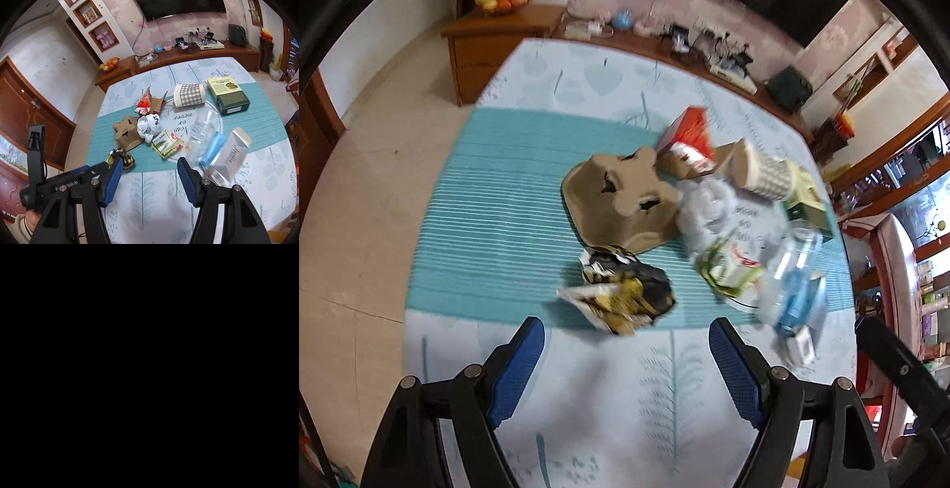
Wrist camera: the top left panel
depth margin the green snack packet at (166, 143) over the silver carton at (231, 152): 3.8 inches
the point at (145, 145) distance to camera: 11.7 inches
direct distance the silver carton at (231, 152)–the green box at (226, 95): 6.3 inches
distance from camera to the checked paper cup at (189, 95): 10.9 inches
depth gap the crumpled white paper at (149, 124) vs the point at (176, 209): 2.8 inches
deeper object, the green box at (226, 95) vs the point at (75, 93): the point at (75, 93)
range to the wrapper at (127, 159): 9.9 inches
